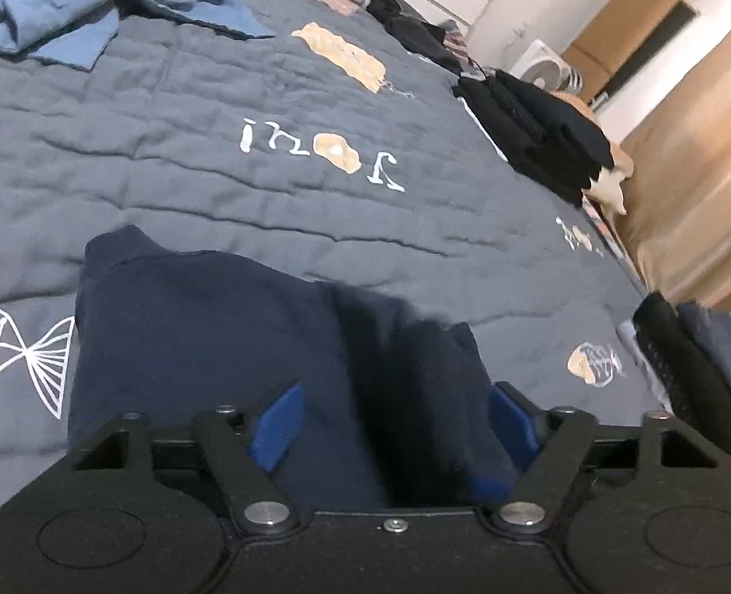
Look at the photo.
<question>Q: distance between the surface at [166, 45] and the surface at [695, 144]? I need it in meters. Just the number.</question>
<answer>1.705</answer>
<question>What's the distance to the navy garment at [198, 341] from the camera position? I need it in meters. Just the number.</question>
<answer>0.163</answer>
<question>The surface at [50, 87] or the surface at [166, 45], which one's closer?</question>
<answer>surface at [50, 87]</answer>
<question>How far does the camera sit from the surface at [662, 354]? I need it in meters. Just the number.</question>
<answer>0.486</answer>
